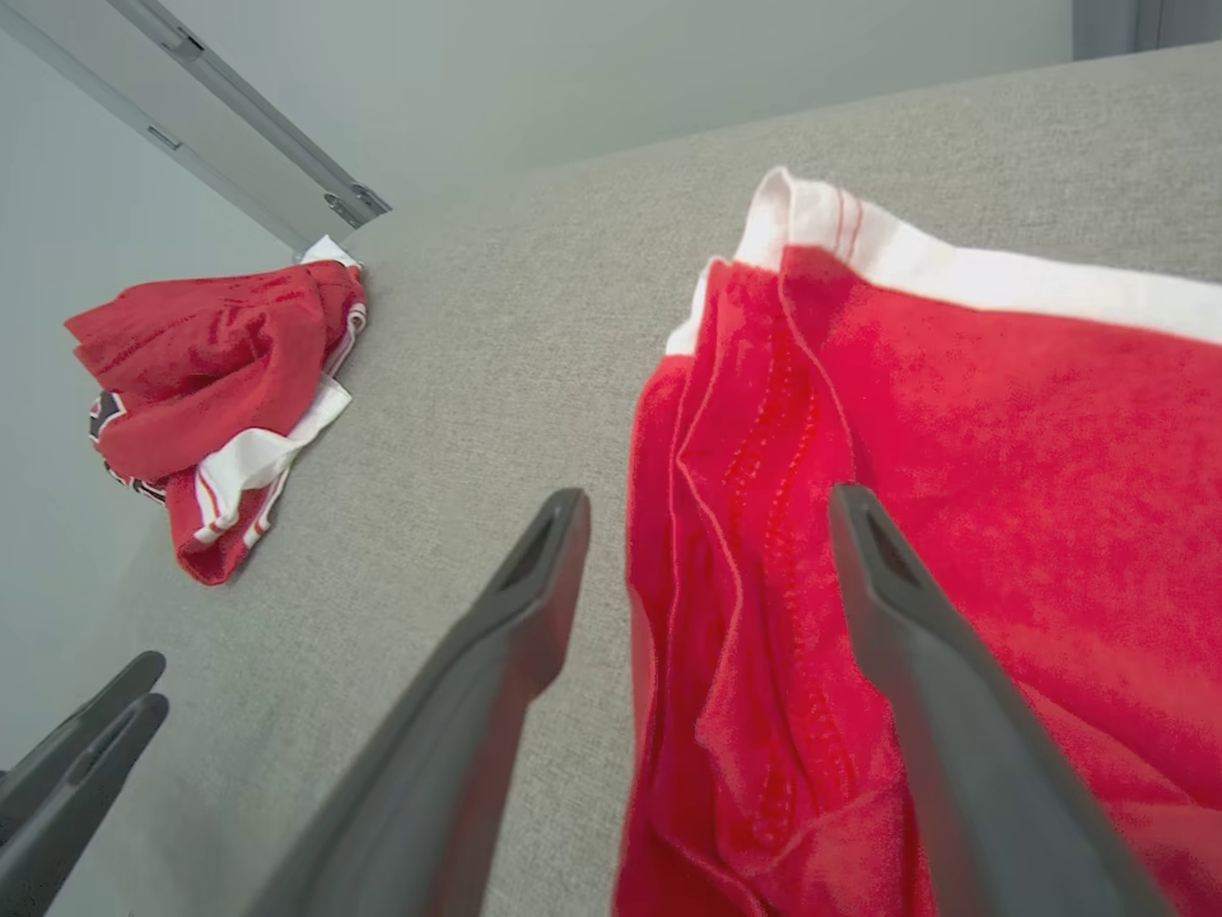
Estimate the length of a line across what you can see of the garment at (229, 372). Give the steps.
True span ~ 14.4 cm
Endpoints: (206, 279), (269, 524)
Apparent span = sqrt((269 - 206)**2 + (524 - 279)**2) = 253 px
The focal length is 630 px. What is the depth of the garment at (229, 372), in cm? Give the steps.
Distance = focal length * true span / apparent span = 630 * 14.4 / 253 = 35.9 cm
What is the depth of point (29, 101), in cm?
63.0
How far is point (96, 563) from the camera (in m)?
0.657
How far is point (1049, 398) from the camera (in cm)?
16.8
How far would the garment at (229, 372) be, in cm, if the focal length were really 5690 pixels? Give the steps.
Distance = focal length * true span / apparent span = 5690 * 14.4 / 253 = 323.9 cm
